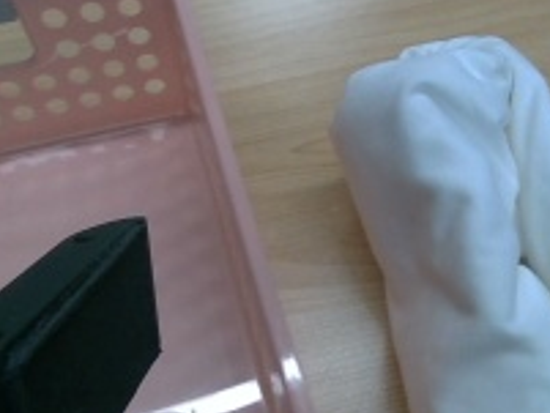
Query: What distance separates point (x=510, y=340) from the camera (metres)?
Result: 0.168 m
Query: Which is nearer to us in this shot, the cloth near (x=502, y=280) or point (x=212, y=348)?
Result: the cloth near (x=502, y=280)
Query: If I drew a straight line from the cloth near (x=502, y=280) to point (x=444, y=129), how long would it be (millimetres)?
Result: 57 mm
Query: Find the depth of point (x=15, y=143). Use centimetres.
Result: 30.0 cm
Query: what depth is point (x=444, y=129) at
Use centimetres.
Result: 20.2 cm
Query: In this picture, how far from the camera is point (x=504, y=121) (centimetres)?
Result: 20.9 cm
